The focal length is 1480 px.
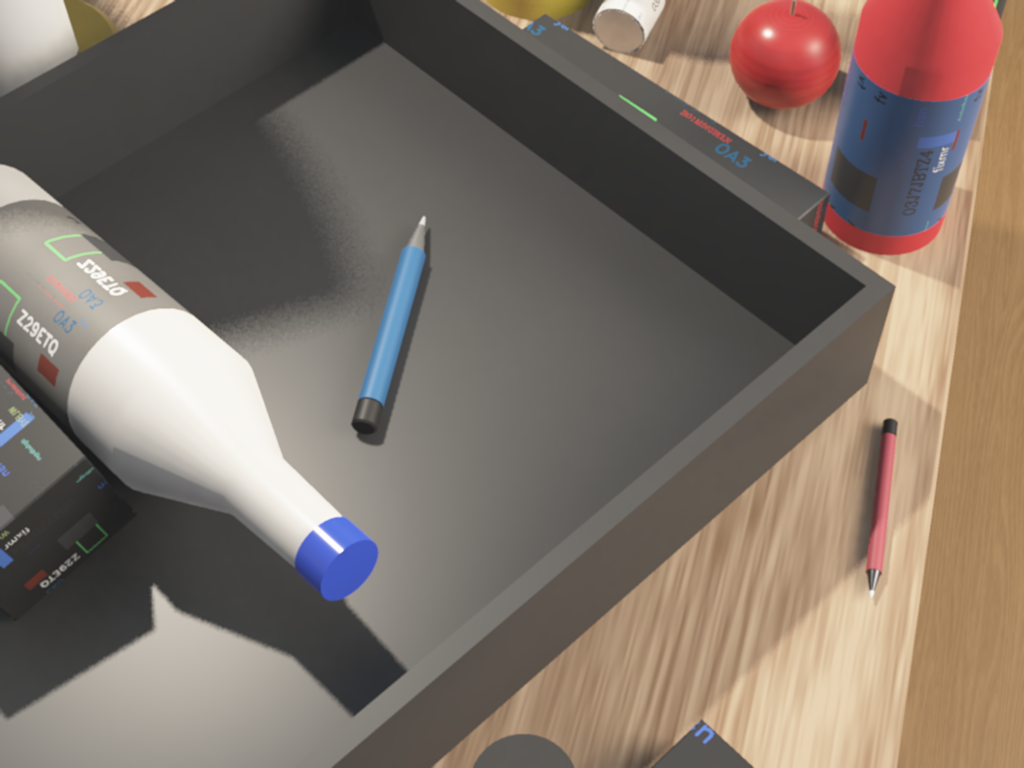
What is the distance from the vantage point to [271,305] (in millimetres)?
772

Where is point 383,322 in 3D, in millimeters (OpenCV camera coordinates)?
(-65, -31, 749)

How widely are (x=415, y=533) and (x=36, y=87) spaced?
312 mm

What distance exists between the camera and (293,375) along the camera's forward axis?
0.74 m

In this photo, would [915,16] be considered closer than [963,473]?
Yes

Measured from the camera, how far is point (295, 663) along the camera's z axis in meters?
0.65

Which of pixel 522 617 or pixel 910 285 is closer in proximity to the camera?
pixel 522 617

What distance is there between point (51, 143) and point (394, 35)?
21.2 cm

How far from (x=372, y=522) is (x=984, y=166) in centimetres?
123.3

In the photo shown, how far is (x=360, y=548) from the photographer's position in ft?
1.96

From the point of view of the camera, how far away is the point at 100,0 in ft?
3.04

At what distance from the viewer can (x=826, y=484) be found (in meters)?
0.70

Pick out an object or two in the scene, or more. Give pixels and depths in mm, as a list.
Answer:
- marker [390, 335]: 742 mm

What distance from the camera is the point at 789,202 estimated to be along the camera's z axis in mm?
763

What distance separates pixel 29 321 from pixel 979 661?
0.97m

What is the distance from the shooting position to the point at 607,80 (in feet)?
2.69

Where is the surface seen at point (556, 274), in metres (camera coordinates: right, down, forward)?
(0.024, -0.058, 0.781)

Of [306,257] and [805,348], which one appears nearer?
[805,348]
